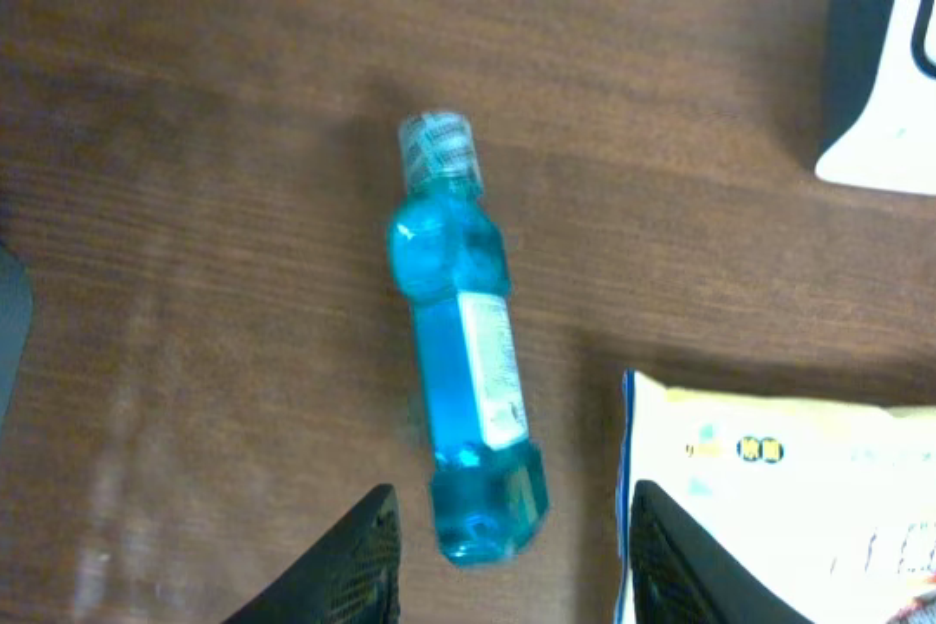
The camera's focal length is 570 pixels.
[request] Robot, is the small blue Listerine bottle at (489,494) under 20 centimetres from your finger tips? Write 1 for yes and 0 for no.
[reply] 1
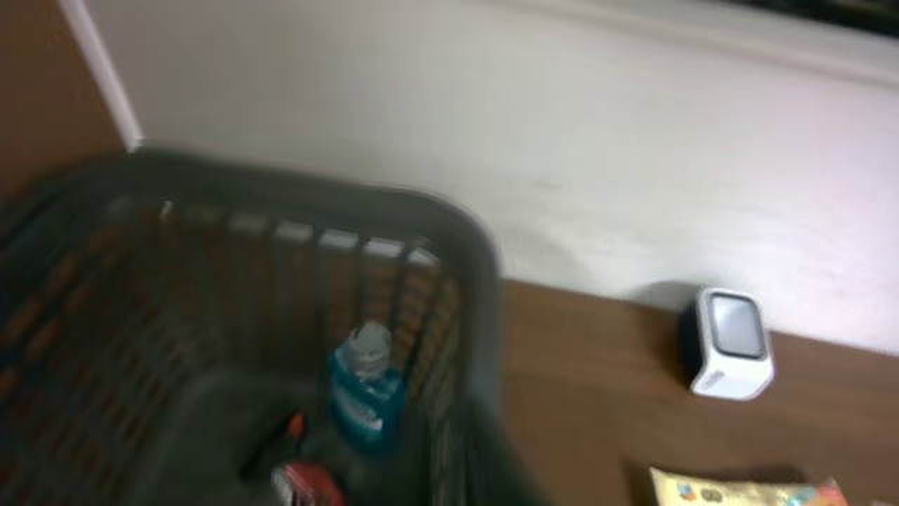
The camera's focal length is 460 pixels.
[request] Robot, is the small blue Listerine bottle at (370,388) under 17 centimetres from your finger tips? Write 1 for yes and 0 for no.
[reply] 0
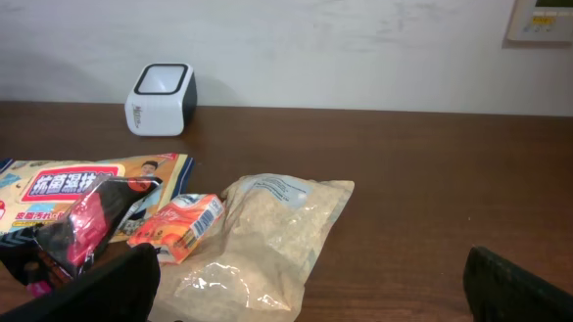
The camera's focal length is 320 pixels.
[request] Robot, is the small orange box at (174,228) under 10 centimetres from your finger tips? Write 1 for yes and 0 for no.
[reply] 0
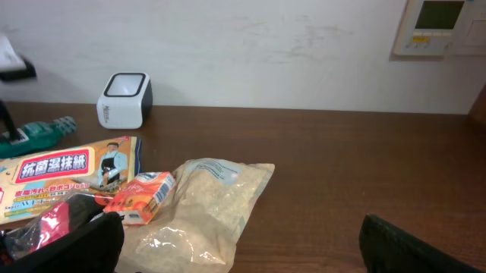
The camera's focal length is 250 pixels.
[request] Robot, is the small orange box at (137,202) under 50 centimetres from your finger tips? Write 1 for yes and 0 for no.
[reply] 1
